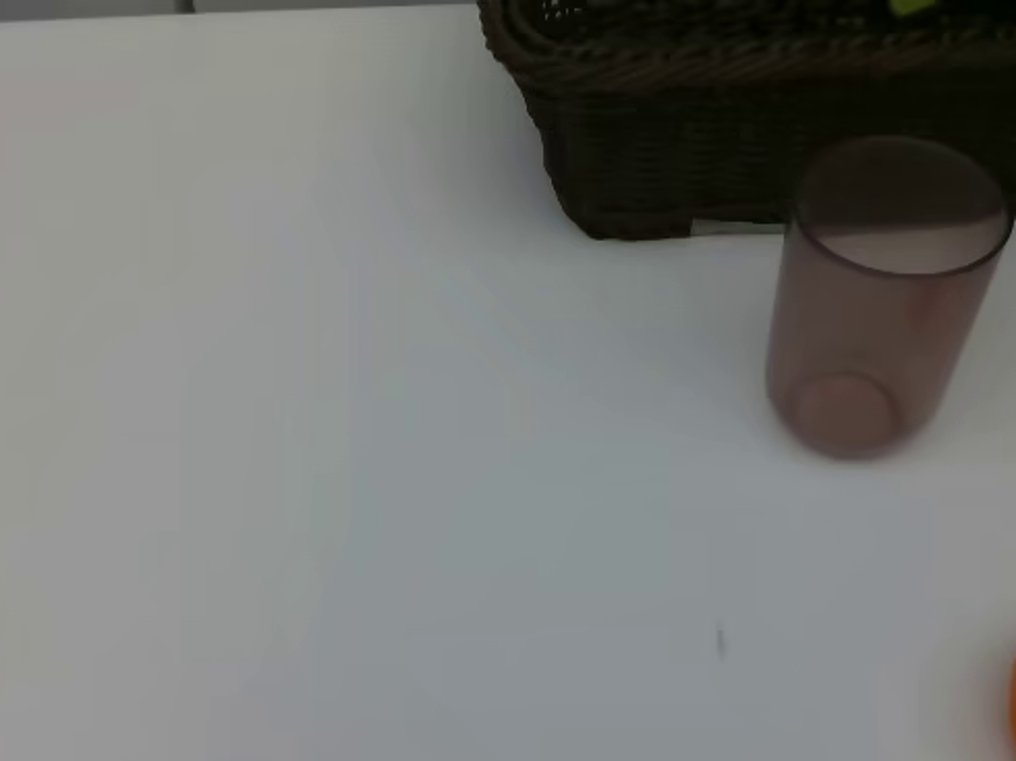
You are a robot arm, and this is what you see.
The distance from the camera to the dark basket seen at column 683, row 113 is 469mm.
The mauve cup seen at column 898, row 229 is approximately 66mm in width.
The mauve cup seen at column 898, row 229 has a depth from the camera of 407mm.
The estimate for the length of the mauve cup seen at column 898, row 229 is 114mm.
